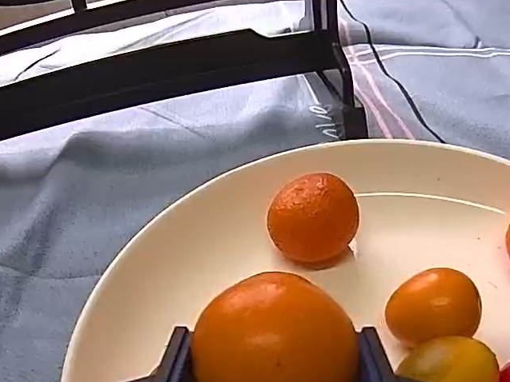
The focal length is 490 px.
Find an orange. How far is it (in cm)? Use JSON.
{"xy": [272, 345], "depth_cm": 9.9}
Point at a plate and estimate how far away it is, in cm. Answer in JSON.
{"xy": [432, 204], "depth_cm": 25.0}
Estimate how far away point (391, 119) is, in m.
0.35
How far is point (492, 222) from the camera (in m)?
0.24
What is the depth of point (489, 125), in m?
0.33
